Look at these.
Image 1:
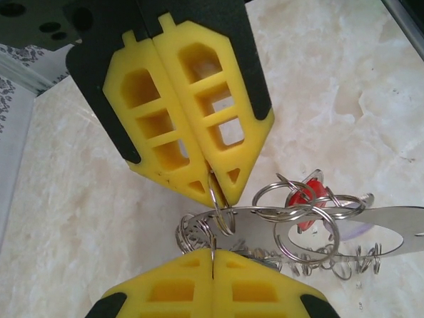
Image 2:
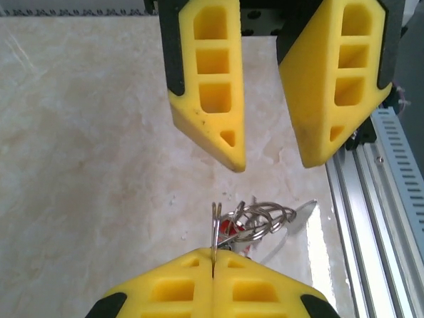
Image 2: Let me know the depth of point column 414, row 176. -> About 39.2 cm.
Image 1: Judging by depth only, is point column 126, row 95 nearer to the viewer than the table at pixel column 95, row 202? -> Yes.
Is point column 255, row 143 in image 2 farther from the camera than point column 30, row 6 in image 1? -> Yes.
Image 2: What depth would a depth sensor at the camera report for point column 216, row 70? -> About 10.1 cm.
